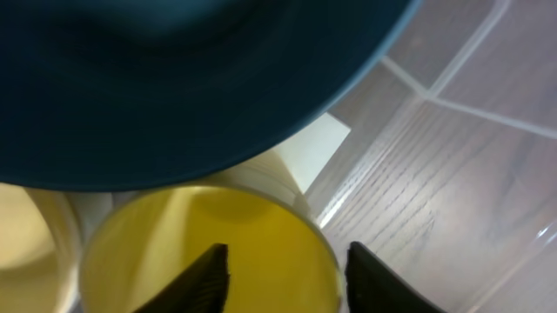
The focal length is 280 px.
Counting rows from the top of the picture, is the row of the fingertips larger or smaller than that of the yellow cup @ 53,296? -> Smaller
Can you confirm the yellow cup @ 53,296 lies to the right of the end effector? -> No
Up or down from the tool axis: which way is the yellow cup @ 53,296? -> Down
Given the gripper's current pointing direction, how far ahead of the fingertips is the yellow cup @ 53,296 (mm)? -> Approx. 31 millimeters
